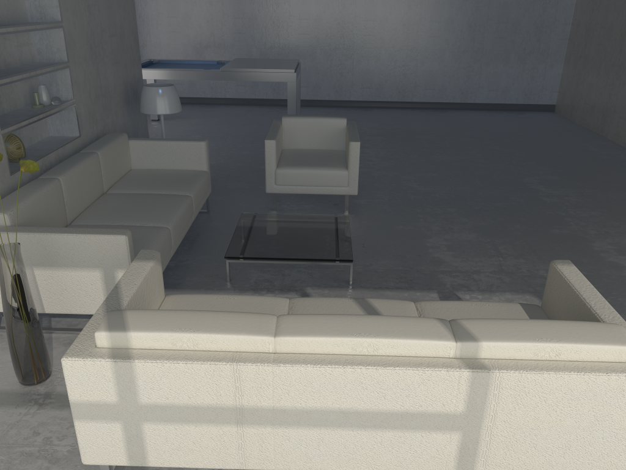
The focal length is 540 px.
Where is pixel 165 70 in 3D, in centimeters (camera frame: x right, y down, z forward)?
(-172, -191, 630)

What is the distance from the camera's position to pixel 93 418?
176 centimetres

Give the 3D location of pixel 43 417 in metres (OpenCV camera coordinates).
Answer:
(-1.12, 0.76, 2.26)

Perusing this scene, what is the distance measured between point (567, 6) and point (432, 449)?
826 cm

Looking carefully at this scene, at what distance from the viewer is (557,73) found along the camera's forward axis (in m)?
8.46

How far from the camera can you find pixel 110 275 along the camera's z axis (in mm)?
2610

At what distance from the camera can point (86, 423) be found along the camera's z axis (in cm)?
177

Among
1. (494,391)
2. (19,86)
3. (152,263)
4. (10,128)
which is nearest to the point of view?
(494,391)

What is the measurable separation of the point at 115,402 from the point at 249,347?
0.47m

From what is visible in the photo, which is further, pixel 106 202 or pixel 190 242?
pixel 190 242

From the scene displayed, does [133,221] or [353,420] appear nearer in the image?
[353,420]

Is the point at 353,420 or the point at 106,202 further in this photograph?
the point at 106,202

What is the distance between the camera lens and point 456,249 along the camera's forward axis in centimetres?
384

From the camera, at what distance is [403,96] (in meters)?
8.67

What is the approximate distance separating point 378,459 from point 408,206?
120 inches

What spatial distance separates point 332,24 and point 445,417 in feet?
24.8

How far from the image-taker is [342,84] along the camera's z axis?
8.62 metres

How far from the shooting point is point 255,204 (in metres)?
4.62

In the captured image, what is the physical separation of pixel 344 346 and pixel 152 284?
98 centimetres

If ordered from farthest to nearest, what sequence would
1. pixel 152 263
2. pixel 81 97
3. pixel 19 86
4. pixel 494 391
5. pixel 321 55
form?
pixel 321 55
pixel 81 97
pixel 19 86
pixel 152 263
pixel 494 391

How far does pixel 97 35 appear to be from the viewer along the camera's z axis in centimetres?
411

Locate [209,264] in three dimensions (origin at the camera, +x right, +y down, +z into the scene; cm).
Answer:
(-68, 19, 357)

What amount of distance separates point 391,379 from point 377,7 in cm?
758
